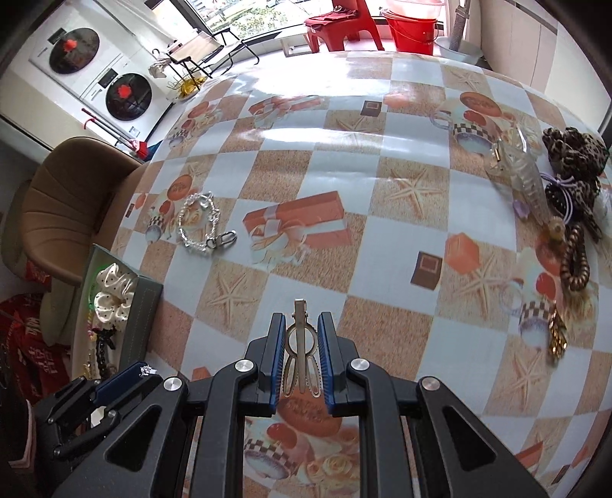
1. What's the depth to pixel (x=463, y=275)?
141 mm
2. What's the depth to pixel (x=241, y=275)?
204 mm
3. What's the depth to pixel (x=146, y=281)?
215 mm
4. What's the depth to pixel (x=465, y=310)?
134 mm
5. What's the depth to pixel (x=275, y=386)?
70 mm
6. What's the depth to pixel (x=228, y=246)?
217 mm
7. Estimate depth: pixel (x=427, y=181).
168 mm
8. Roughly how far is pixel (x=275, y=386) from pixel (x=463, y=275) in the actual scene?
148 mm
